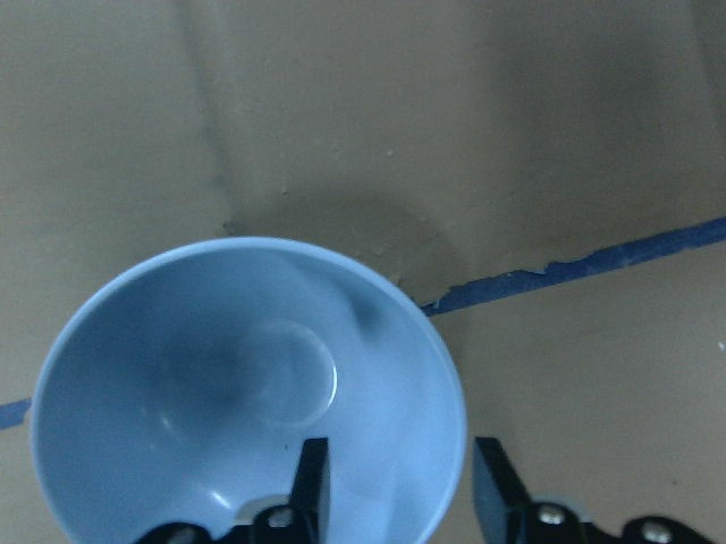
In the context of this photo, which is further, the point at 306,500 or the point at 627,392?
the point at 627,392

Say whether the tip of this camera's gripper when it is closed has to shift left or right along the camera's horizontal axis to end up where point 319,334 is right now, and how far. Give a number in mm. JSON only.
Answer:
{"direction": "left", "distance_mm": 31}

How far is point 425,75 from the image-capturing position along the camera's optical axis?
208 millimetres

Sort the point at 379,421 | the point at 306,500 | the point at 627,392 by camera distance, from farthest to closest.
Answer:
the point at 627,392
the point at 379,421
the point at 306,500

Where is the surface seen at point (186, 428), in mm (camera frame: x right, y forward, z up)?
(-69, 203, -60)

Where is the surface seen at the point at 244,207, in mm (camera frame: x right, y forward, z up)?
(-49, 210, 27)

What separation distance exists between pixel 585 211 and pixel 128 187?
0.185 metres

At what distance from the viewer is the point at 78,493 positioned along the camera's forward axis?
168 millimetres

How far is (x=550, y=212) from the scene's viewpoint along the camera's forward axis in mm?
217

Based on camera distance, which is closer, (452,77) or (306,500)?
(306,500)

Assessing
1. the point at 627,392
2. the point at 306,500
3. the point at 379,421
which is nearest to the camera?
the point at 306,500

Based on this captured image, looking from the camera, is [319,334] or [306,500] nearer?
[306,500]

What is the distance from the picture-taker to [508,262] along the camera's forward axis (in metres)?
0.218

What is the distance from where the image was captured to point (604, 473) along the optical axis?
0.755 ft

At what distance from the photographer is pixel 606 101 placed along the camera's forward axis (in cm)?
21.3

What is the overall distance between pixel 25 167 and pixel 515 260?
198mm

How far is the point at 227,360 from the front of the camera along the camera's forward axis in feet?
0.682

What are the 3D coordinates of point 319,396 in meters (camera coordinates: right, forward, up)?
(-0.019, 0.213, -0.049)

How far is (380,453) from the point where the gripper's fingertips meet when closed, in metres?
0.037

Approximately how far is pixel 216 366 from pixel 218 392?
0.035 feet

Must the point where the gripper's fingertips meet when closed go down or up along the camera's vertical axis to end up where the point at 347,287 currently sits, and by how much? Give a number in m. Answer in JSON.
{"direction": "up", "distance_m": 0.053}

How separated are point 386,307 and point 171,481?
102 mm

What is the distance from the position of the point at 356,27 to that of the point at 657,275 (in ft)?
0.526

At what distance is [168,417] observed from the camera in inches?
7.89

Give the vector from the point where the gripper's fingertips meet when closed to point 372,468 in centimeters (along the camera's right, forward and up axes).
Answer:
(-1.0, 3.5, -1.5)

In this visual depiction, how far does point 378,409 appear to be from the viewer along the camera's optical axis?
7.93 inches

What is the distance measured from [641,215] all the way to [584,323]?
0.166 ft
